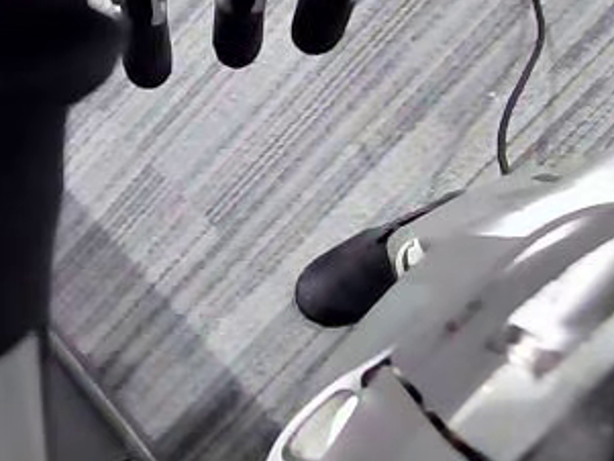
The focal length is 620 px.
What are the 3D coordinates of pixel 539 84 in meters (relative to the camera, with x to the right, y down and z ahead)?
(0.207, -0.136, 0.618)

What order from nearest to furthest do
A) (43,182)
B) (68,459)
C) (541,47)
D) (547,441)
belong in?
(43,182)
(547,441)
(68,459)
(541,47)

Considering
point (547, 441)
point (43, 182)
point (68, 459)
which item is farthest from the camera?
point (68, 459)

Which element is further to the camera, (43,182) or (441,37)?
(441,37)

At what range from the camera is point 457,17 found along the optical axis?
62.8 centimetres

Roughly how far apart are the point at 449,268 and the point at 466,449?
139 mm

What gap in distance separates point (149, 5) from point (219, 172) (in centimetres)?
48.2

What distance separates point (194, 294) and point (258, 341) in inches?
3.14

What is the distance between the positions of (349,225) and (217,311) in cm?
15.8

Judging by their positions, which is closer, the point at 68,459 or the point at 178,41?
the point at 68,459

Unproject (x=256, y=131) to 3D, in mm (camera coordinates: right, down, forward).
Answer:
(-52, -104, 641)

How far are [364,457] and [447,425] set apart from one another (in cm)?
2.4

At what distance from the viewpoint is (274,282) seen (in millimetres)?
629

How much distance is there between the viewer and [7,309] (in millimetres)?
61

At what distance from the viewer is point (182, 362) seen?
634 mm

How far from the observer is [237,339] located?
2.065 ft

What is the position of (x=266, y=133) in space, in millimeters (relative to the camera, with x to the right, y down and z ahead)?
(-42, -101, 640)

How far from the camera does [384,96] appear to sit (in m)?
0.63

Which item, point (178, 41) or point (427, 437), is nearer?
point (427, 437)

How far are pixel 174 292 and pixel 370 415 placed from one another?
485mm

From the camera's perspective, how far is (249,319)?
0.63m

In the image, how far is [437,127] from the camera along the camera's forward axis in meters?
0.62

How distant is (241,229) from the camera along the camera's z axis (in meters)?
0.64
